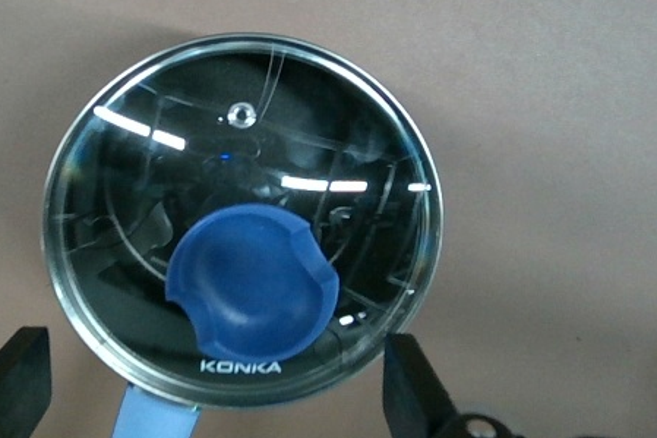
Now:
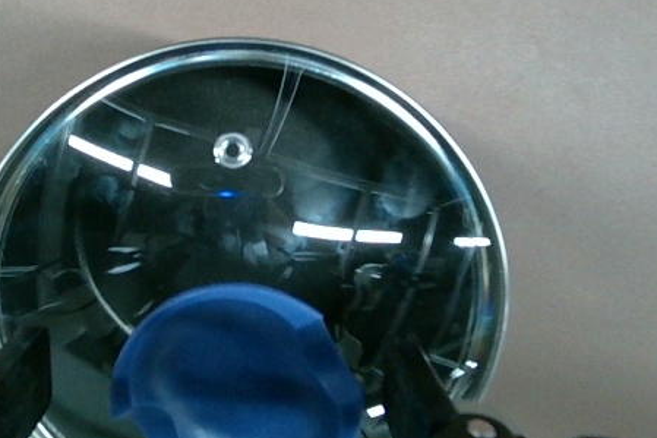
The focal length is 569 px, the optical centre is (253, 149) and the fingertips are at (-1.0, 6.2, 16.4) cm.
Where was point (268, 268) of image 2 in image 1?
[269, 199]
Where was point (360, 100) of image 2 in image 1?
[333, 77]
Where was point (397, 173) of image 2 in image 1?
[360, 129]
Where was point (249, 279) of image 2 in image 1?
[258, 201]
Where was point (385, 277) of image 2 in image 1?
[353, 218]
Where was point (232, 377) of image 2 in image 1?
[249, 270]
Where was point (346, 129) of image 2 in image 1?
[322, 99]
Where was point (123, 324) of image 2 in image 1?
[141, 258]
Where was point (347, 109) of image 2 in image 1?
[323, 84]
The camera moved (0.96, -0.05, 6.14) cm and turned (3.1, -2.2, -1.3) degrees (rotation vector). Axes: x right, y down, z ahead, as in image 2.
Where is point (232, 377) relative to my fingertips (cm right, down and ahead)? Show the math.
Match in image 1: (249, 270)
Lens distortion: small
Corrected for the turn = (249, 270) rotated by (-3.1, 2.2, 1.3) degrees = (268, 303)
Disparity in y = 303 - 377 = -74 px
Pixels from centre = 303 - 149 = 154 px
Depth = (focal length * move down - pixels from centre * move ahead) / disparity = (569 * (-0.05) - 154 * 6.14) / (-74) = (-28.45 - 945.56) / (-74) = -974.01 / (-74) = 13.2 cm
Right of the camera = (x - centre x) * depth / focal length = (232 - 253) * 13.2 / 569 = -0.5 cm
Down from the camera = (y - centre y) * depth / focal length = (377 - 149) * 13.2 / 569 = 5.3 cm
From the fingertips = (right, down, depth) - fingertips = (-0.5, 5.3, 13.2) - (-1.0, 6.2, 16.4) = (0.5, -0.9, -3.2) cm
Between the fingers? maybe
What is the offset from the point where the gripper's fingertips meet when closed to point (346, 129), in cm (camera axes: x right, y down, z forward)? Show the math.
Match in image 1: (322, 99)
Lens distortion: small
Corrected for the turn = (322, 99) rotated by (-3.1, 2.2, 1.3) degrees = (345, 132)
Disparity in y = 132 - 129 = 3 px, too small to triangulate
Depth ≈ 19.4 cm
Right of the camera = (x - centre x) * depth / focal length = (346 - 253) * 19.4 / 569 = 3.2 cm
Down from the camera = (y - centre y) * depth / focal length = (129 - 149) * 19.4 / 569 = -0.7 cm
From the fingertips = (right, down, depth) - fingertips = (3.2, -0.7, 19.4) - (-1.0, 6.2, 16.4) = (4.2, -6.9, 3.0) cm
Between the fingers? no
